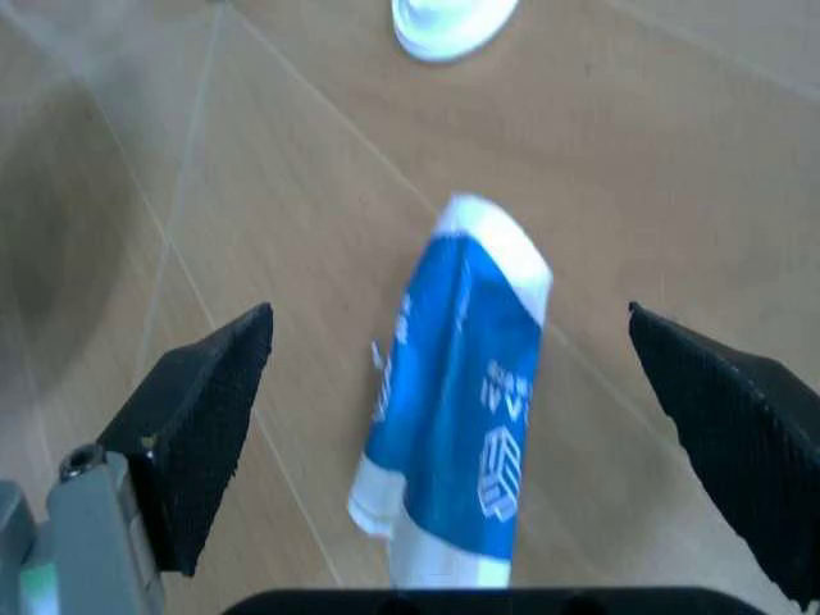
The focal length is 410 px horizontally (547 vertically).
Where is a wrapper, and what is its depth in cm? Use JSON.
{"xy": [461, 410], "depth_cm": 17.5}
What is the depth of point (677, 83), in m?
0.225
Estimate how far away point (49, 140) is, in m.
0.475
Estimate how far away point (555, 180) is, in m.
0.235
